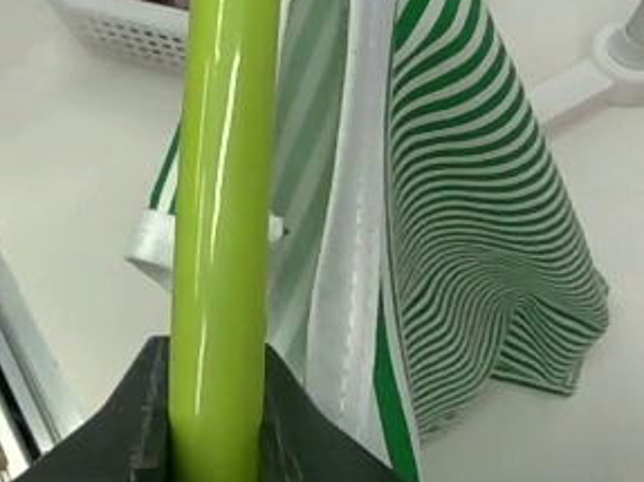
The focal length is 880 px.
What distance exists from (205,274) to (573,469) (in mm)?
461

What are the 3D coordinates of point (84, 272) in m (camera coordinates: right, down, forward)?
(-0.156, 0.021, 0.562)

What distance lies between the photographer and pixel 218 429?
0.103m

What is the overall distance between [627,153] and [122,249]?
354 mm

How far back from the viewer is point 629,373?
552mm

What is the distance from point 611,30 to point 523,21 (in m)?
0.069

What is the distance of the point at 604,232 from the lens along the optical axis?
602mm

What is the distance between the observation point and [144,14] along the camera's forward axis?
540 millimetres

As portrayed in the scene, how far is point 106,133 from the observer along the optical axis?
0.618 m

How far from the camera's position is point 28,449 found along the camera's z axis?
1.659 feet

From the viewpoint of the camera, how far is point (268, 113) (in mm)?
112

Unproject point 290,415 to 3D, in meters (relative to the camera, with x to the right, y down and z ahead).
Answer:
(-0.004, 0.021, 0.105)

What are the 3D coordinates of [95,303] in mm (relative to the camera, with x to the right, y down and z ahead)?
(-145, 40, 552)

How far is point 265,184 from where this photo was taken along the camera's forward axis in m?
0.110

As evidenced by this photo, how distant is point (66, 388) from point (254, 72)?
0.453 meters

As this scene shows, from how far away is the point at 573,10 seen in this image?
700 mm
